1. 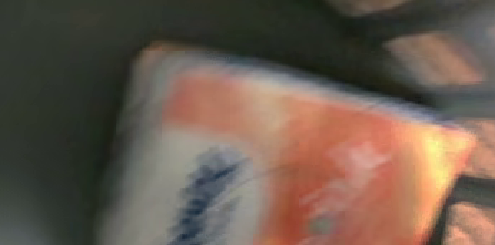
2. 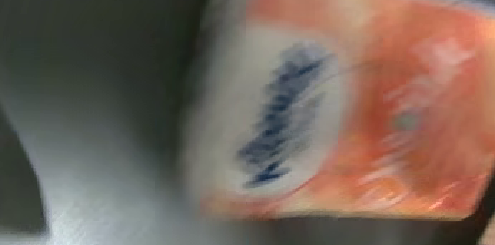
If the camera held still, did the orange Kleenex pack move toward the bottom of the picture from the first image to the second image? no
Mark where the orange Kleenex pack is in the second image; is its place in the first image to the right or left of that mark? left
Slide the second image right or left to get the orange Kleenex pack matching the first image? left
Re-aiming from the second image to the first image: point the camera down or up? up
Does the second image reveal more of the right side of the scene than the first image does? no
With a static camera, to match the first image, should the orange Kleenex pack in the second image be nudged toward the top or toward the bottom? toward the bottom
